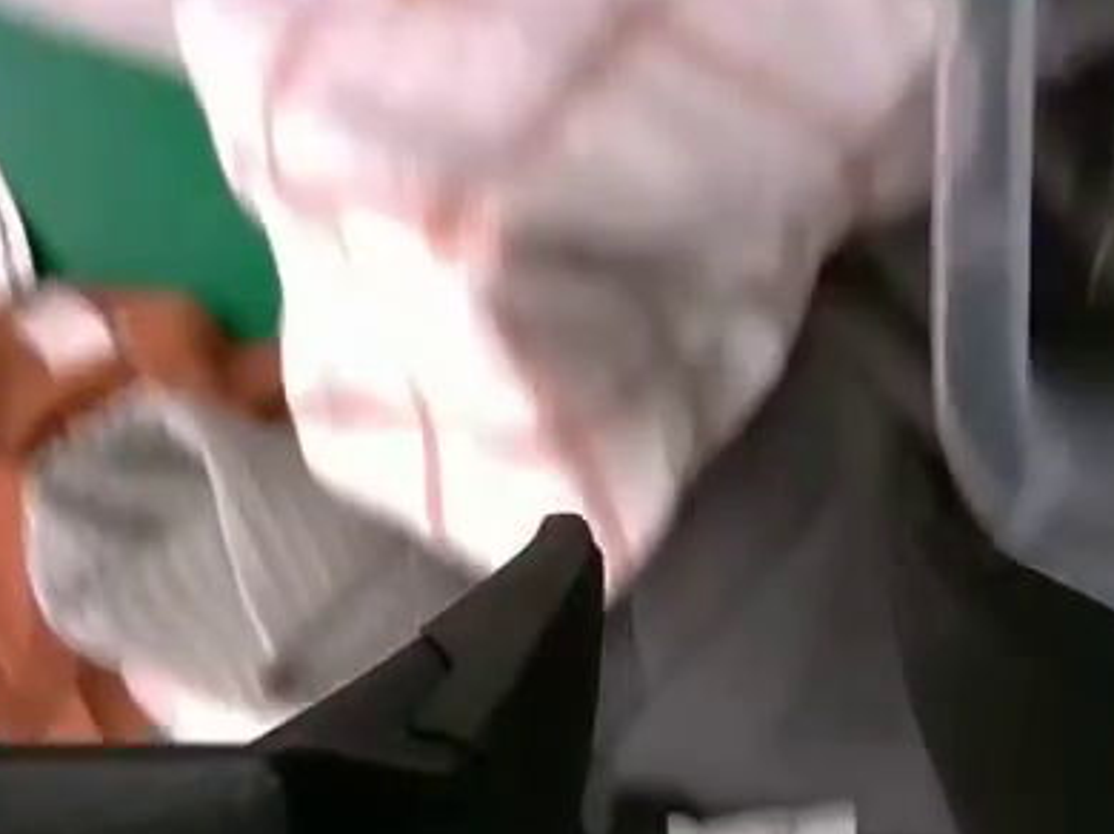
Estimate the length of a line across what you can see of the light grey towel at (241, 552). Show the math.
Real size ≈ 7.2 cm
Edge pixels: (194, 690), (283, 431)
Size in pixels = √((283 − 194)² + (690 − 431)²) = 274 px
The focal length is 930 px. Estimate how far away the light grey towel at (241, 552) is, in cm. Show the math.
Depth = focal length × real size / size in pixels = 930 × 7.2 / 274 = 24.4 cm
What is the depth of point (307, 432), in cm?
22.4
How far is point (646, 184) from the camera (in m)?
0.18
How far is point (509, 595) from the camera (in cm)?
8.2
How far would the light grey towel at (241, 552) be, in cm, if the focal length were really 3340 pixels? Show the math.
Depth = focal length × real size / size in pixels = 3340 × 7.2 / 274 = 87.8 cm
